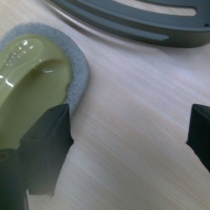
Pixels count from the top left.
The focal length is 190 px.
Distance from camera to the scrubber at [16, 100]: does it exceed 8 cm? yes
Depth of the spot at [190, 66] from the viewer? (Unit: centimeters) Estimated at 16.1 cm.
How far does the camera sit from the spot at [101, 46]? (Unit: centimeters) Roughly 16.9 cm from the viewpoint.
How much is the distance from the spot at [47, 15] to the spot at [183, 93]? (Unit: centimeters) The distance is about 14.0 cm.
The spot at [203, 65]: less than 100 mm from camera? no
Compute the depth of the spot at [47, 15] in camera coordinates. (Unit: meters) 0.173 m.
